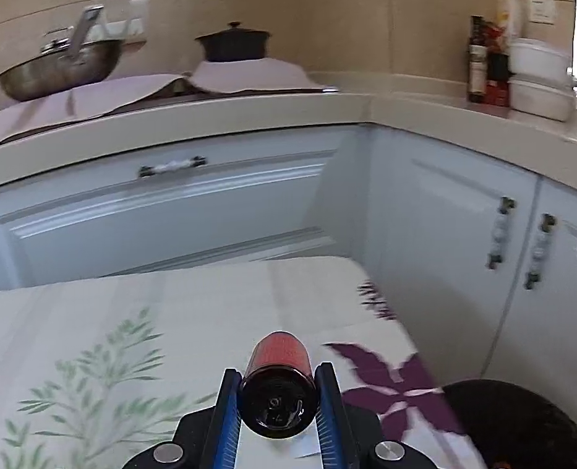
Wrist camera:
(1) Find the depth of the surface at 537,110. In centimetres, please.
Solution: Approximately 75.6 cm.
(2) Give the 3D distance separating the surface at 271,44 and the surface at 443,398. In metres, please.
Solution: roughly 1.197 m
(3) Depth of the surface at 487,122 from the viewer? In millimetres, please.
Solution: Estimated at 490 mm.
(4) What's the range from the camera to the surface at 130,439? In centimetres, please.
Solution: Its depth is about 22.1 cm.
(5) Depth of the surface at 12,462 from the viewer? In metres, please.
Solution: About 0.184 m.
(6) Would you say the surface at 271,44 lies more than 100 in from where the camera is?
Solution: No
